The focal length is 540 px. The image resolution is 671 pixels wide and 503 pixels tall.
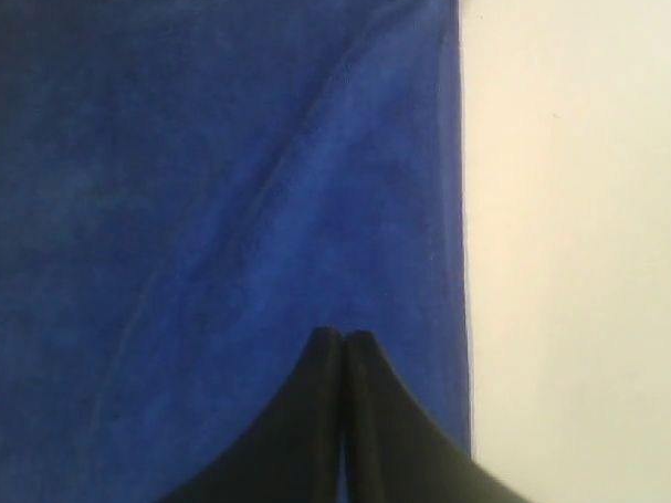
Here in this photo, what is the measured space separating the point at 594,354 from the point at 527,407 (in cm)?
3.4

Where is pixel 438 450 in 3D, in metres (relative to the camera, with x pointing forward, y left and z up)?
(0.074, -0.014, -0.027)

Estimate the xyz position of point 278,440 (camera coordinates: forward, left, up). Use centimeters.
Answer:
(7.6, 0.8, -2.6)

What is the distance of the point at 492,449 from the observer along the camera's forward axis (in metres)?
0.222

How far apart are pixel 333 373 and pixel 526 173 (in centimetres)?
17.4

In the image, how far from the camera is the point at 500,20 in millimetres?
251

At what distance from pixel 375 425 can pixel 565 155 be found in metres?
0.194

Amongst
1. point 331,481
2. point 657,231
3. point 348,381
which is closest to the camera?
point 331,481

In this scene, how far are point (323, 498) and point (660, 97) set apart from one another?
0.241 m

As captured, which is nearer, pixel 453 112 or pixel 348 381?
pixel 348 381

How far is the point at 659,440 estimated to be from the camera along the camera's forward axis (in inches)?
8.37

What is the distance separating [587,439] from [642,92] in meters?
0.148

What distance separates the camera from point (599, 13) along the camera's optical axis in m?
0.244

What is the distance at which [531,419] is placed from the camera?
0.221m

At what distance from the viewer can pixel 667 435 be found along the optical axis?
21.3 centimetres

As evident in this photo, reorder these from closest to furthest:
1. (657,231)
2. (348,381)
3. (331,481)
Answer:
(331,481) < (348,381) < (657,231)

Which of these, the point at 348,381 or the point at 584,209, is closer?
the point at 348,381

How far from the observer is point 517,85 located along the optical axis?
0.802 ft

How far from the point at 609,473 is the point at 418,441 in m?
0.176

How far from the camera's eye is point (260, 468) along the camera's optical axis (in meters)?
0.069

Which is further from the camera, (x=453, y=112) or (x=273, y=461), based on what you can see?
(x=453, y=112)

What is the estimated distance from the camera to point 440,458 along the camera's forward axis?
0.072m

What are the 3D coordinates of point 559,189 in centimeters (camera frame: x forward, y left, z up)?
(23.4, -9.7, 2.7)
